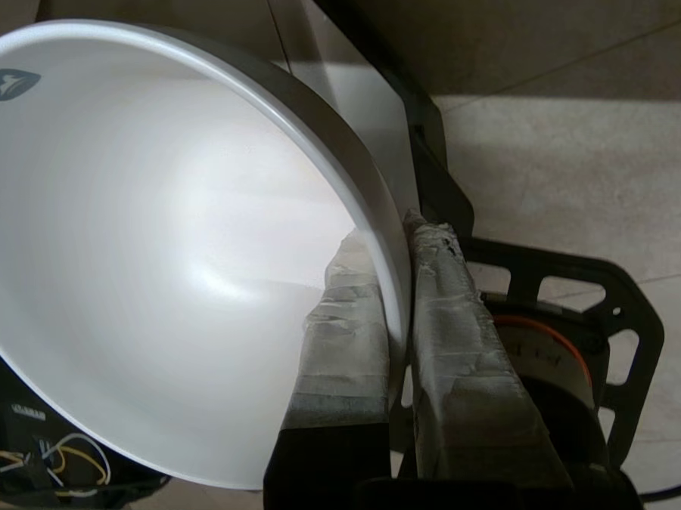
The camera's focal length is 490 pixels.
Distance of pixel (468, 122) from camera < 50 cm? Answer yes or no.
no
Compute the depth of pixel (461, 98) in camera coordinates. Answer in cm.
63.9 cm
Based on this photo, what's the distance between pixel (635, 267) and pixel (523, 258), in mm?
519 mm
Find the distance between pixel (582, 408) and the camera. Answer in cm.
19.7 cm
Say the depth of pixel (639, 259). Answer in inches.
26.2 in
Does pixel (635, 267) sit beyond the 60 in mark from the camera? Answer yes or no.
no
